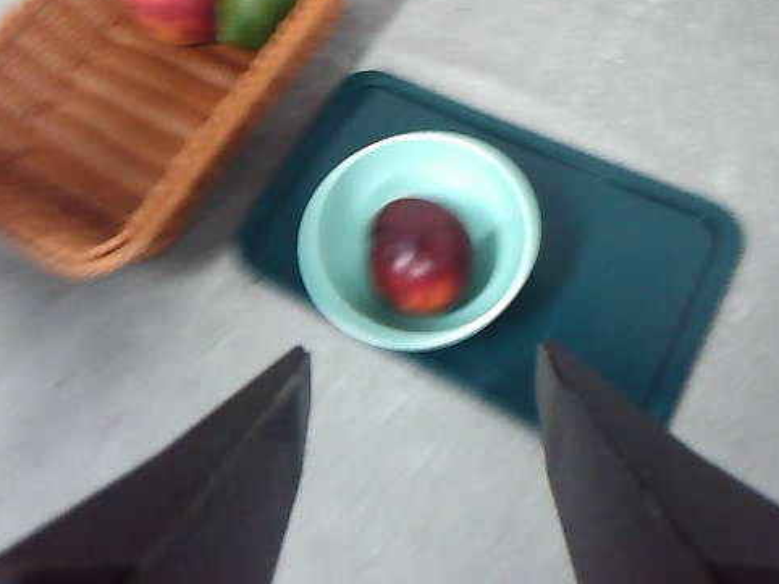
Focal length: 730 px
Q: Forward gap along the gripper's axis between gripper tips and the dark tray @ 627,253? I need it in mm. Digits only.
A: 267
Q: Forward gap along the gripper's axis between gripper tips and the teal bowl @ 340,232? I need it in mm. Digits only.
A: 267
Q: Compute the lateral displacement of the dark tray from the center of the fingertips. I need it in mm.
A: 117 right
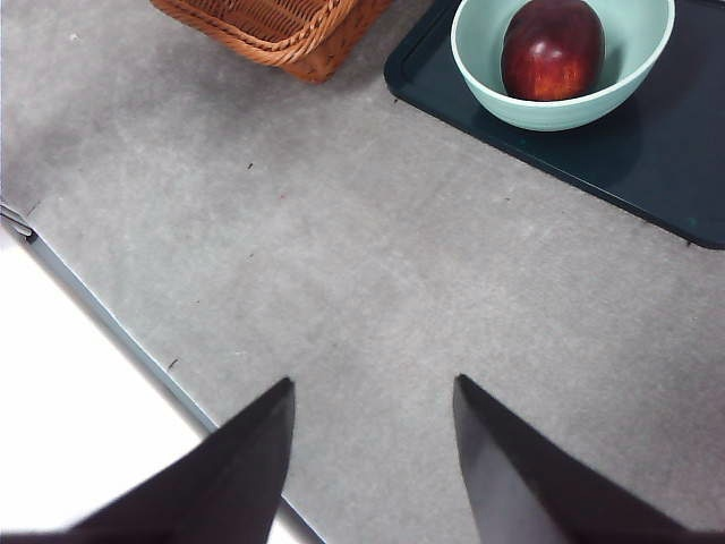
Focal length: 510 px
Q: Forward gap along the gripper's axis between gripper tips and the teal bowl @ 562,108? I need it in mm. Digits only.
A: 187
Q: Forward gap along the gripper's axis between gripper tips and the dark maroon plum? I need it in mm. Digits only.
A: 210
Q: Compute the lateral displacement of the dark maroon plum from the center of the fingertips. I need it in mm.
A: 102 right
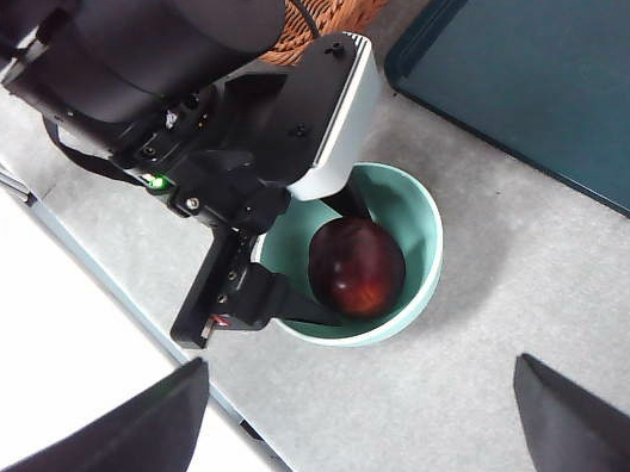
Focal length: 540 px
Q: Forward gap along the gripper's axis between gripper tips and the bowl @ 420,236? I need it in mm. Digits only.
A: 221
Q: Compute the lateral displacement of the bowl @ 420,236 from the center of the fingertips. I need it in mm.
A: 38 right
